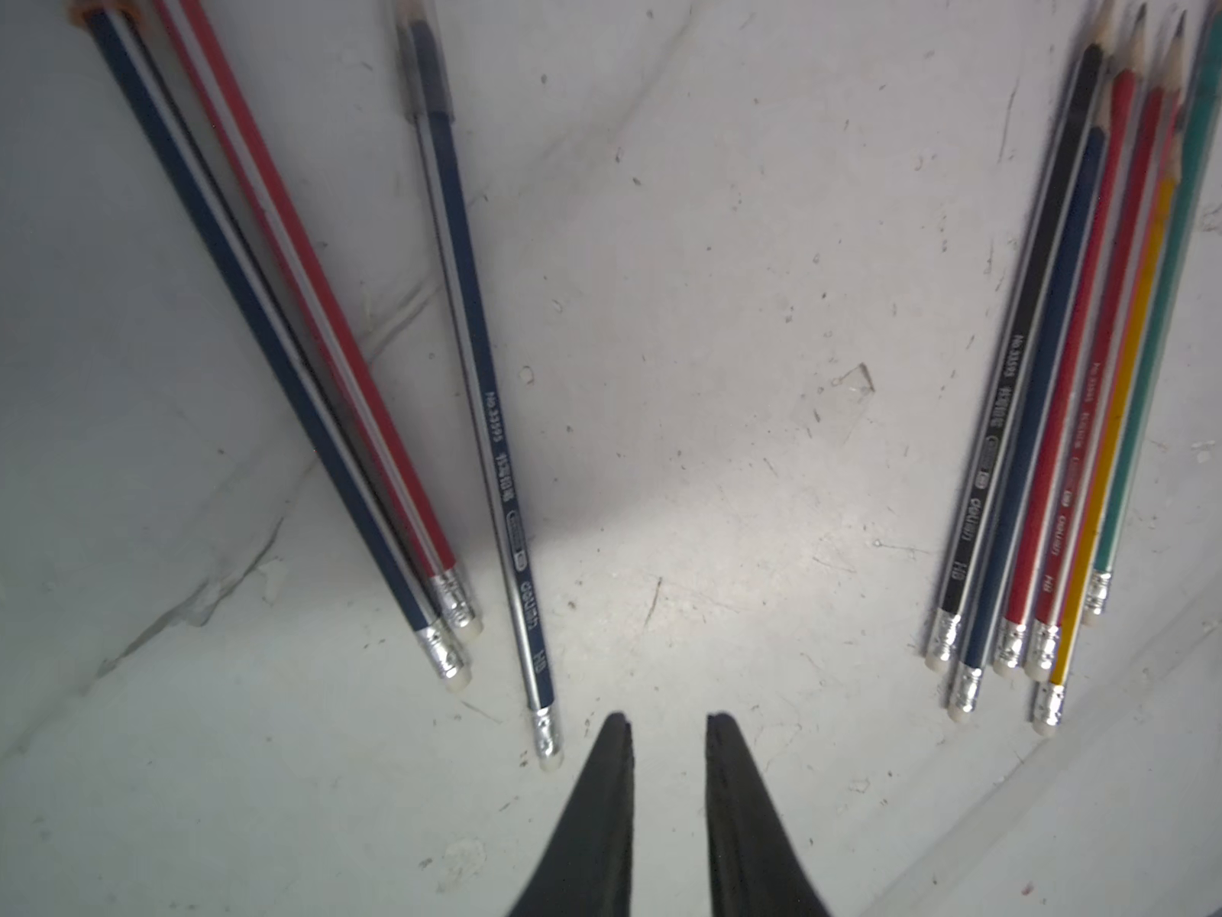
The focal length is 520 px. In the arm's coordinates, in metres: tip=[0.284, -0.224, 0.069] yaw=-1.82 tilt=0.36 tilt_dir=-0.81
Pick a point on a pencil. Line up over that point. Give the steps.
Pencil: pixel (1007, 387)
Going straight down, the gripper lands at: (679, 743)
Error right in the image: about 0.107 m
Error up in the image: about 0.057 m
Image right, in the arm's axes = (cos(yaw), sin(yaw)) = (cos(-1.82), sin(-1.82)) = (-0.247, -0.969)
Image up, in the arm's axes = (-sin(yaw), cos(yaw)) = (0.969, -0.247)
Move = error right * image right + error up * image up = 0.107 * (-0.247, -0.969) + 0.057 * (0.969, -0.247) = (0.029, -0.118) m
Goal = tip + move = (0.284, -0.224) + (0.029, -0.118) = (0.313, -0.342) m
Length of the move = sqrt(0.029^2 + (-0.118)^2) = 0.122 m
Lined up to begin with (within 0.02 m)? 0.122 >= 0.02, so no
